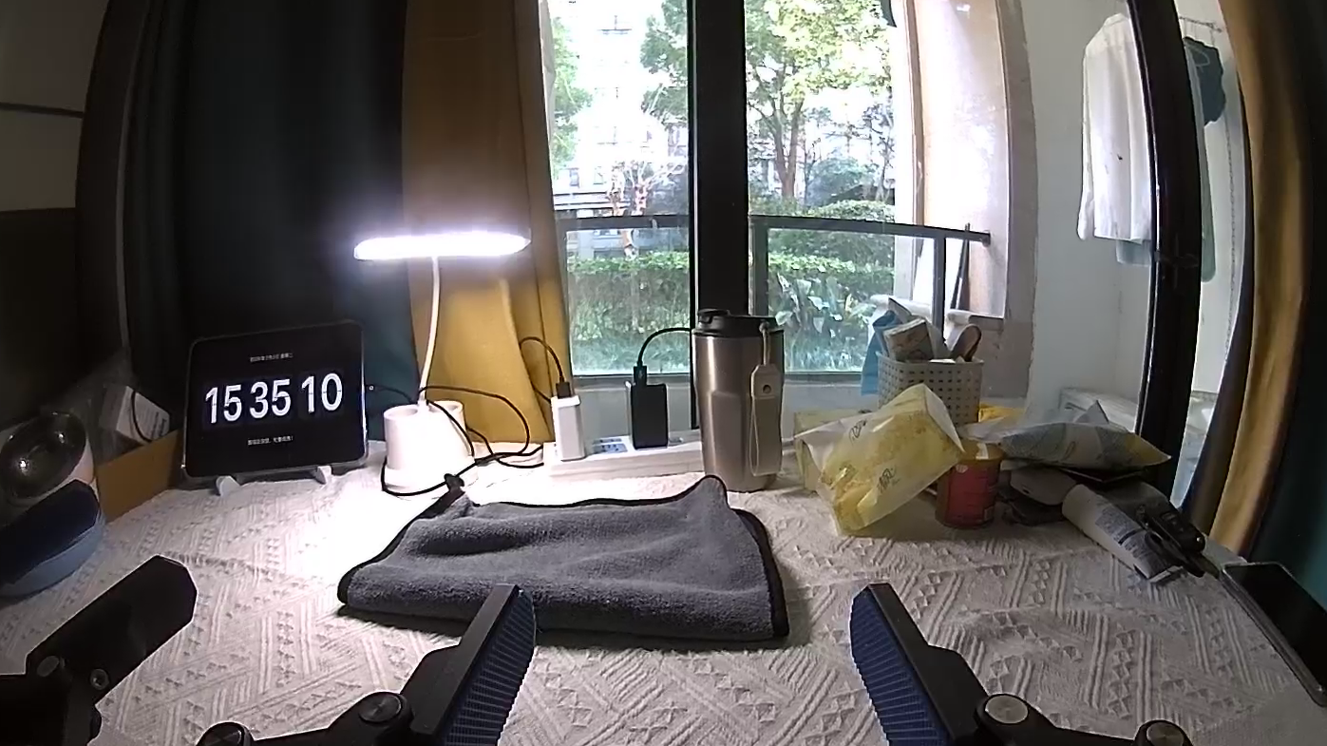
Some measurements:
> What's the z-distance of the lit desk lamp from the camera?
58.2 centimetres
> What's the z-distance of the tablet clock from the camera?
56.5 centimetres
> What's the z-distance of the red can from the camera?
43.9 centimetres
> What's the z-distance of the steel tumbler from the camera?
53.3 centimetres
